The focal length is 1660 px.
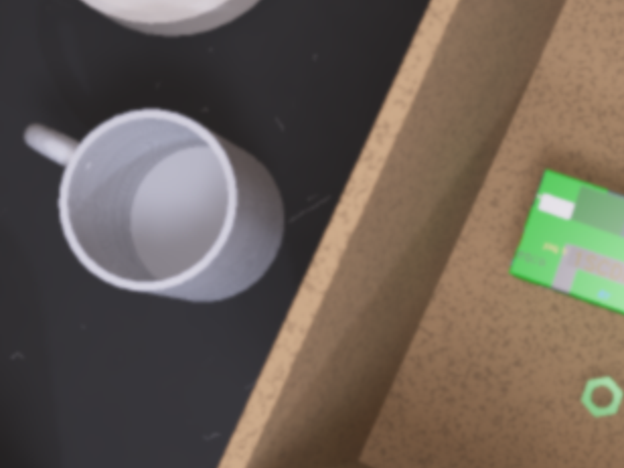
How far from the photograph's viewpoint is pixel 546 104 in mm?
746

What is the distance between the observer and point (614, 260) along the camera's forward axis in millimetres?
697

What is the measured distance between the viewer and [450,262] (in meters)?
0.749

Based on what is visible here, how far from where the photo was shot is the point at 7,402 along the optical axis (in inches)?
31.07

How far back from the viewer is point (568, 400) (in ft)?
2.402
